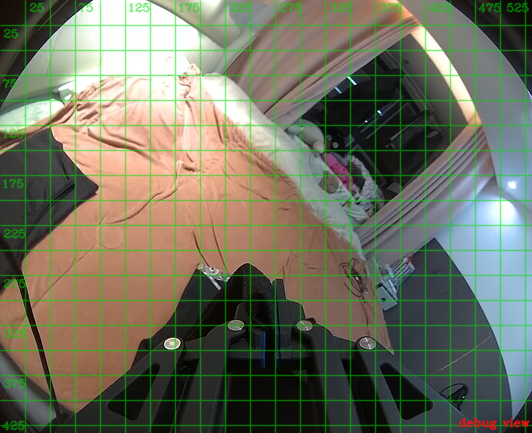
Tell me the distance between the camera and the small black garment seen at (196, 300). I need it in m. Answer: 0.33
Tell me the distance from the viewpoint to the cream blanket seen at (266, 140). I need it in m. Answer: 0.94
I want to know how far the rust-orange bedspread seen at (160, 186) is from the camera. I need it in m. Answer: 0.43
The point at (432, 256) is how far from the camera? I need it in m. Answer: 1.53
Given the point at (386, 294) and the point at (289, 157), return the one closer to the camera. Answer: point at (289, 157)
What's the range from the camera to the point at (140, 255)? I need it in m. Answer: 0.30
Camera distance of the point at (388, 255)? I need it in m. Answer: 1.76
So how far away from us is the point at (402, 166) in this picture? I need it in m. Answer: 1.76
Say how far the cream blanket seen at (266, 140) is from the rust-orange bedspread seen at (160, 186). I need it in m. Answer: 0.66
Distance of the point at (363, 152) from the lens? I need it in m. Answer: 2.04
